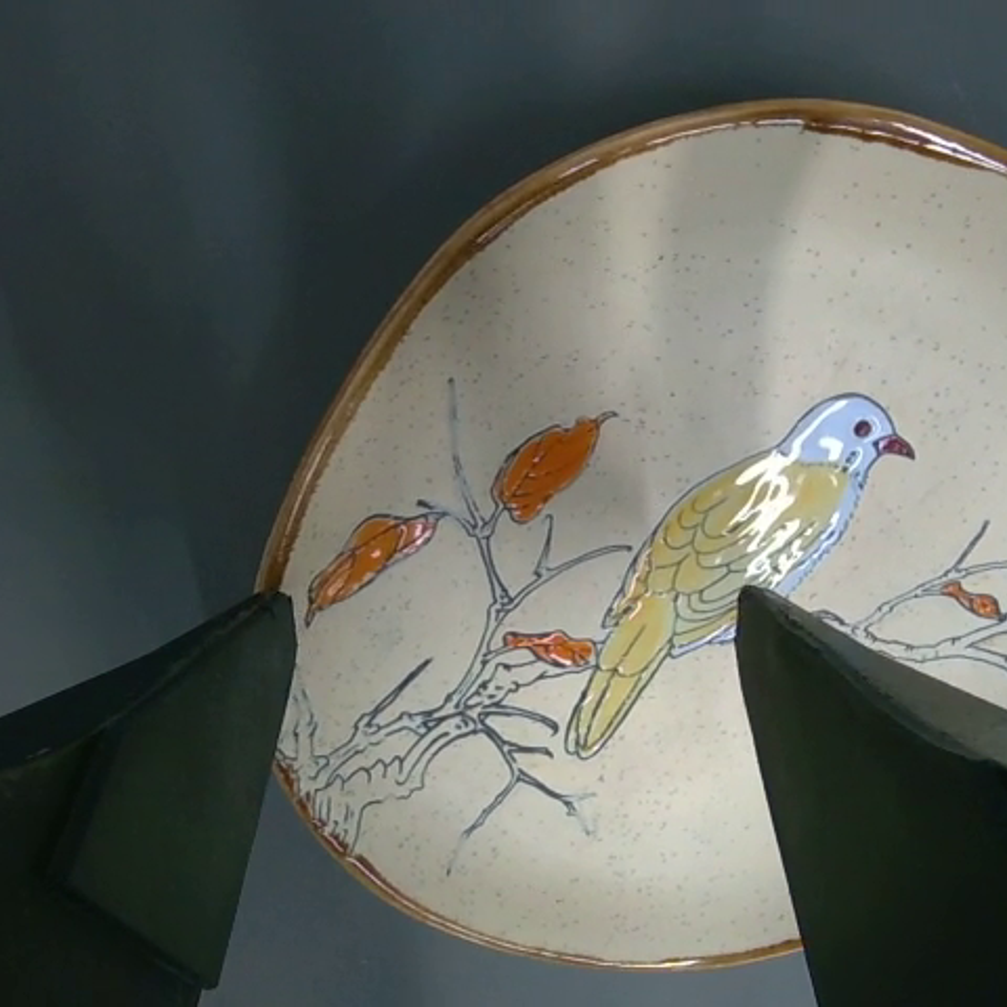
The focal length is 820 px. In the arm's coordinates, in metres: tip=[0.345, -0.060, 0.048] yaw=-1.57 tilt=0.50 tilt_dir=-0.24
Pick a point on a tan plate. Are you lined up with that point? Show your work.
Tan plate: at (705, 317)
Where the gripper would land: (499, 561)
Gap right in the picture: about 0.038 m
Gap up in the picture: about 0.048 m
Picture right, in the arm's axes = (cos(yaw), sin(yaw)) = (cos(-1.57), sin(-1.57)) = (0.001, -1.000)
Picture up, in the arm's axes = (-sin(yaw), cos(yaw)) = (1.000, 0.001)
Move = gap right * picture right + gap up * picture up = 0.038 * (0.001, -1.000) + 0.048 * (1.000, 0.001) = (0.048, -0.038) m
Goal = tip + move = (0.345, -0.060) + (0.048, -0.038) = (0.393, -0.098) m
Distance to move = sqrt(0.048^2 + (-0.038)^2) = 0.061 m
Lined up (within 0.02 m)? 0.061 >= 0.02, so no
